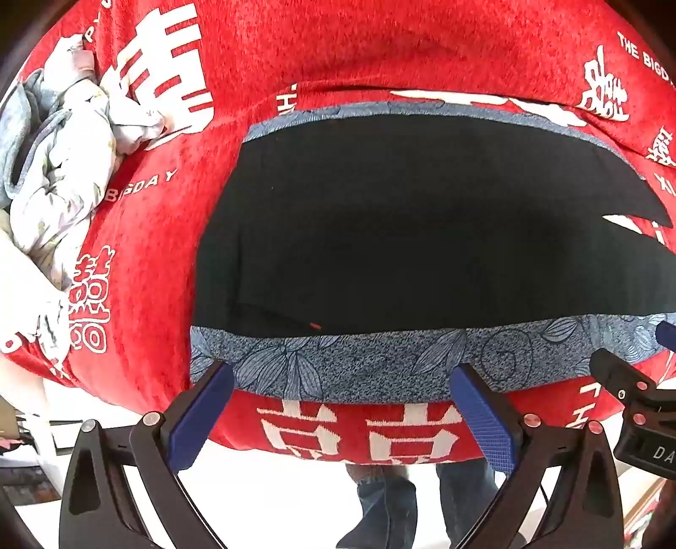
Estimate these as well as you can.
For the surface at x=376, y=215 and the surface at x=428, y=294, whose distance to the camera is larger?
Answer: surface at x=376, y=215
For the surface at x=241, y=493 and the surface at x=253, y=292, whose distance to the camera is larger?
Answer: surface at x=241, y=493
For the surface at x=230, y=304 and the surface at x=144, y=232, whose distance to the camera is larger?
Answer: surface at x=144, y=232
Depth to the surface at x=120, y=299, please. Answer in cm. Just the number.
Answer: 25.4
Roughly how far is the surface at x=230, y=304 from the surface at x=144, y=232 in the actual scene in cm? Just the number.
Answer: 21.9
